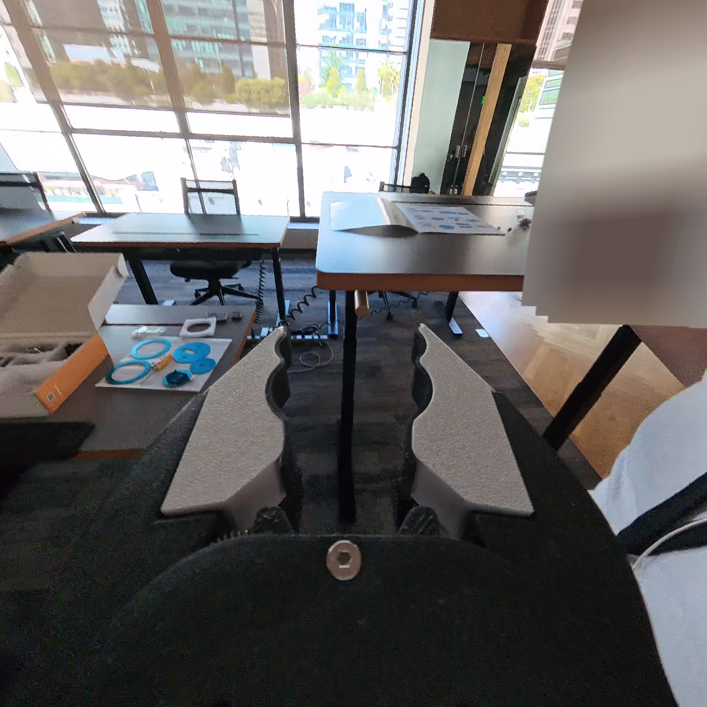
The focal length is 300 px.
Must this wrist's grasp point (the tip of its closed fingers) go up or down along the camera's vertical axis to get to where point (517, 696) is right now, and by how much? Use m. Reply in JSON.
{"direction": "down", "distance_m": 0.058}

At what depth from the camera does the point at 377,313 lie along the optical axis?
8.974 feet

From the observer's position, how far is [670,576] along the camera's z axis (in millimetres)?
245

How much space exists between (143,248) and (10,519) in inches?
58.71

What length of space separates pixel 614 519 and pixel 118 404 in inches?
42.46

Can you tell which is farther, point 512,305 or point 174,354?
point 512,305

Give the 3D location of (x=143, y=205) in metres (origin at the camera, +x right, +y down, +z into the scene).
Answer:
(-2.602, -1.832, 3.675)

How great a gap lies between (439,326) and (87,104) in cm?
423.4

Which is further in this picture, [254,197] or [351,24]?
[254,197]

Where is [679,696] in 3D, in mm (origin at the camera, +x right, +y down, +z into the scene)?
(242, 254, 220)

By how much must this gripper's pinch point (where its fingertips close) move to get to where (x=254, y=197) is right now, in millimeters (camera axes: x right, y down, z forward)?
(-1237, -1945, 3574)

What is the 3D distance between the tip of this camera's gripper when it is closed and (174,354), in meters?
1.062

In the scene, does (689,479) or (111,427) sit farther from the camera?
(111,427)

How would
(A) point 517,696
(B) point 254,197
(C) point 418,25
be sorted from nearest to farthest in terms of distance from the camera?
(A) point 517,696 < (C) point 418,25 < (B) point 254,197

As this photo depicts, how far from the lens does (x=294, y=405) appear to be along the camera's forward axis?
71.06 inches

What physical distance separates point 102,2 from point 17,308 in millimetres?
3586

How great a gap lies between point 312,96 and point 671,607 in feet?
13.883

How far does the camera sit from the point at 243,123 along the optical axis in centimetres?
327.6

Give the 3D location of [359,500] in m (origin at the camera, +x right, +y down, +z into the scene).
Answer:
(0.026, 0.671, 1.355)

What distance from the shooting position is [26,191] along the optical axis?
7.360 ft

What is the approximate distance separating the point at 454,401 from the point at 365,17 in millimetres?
4263

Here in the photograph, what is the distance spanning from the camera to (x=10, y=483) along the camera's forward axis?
1364 millimetres

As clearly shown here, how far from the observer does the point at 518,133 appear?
11.485ft

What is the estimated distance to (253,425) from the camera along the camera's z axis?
0.264ft

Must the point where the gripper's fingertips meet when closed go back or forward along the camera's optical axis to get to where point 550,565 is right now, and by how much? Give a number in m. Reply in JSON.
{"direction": "back", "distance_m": 0.100}

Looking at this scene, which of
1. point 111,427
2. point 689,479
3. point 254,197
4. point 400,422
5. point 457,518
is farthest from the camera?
point 254,197

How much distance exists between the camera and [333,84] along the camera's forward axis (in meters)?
3.138
